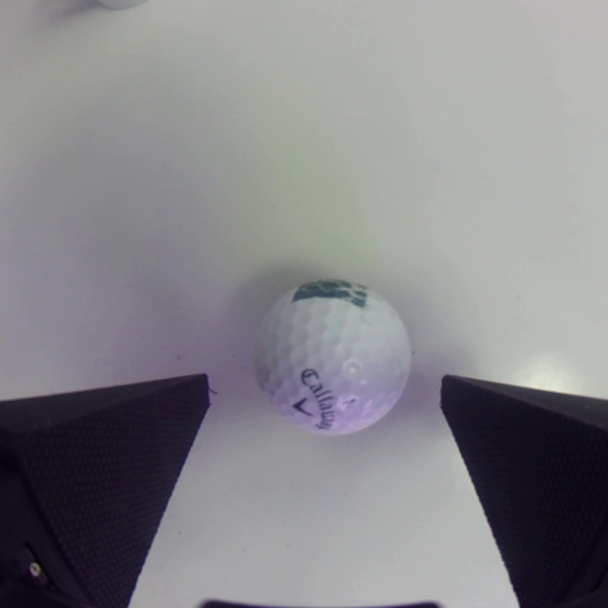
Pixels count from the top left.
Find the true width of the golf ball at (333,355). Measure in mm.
~41 mm

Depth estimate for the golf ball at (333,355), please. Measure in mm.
~88 mm

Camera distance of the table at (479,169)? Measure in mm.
~131 mm

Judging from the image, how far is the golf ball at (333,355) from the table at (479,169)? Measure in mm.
~90 mm

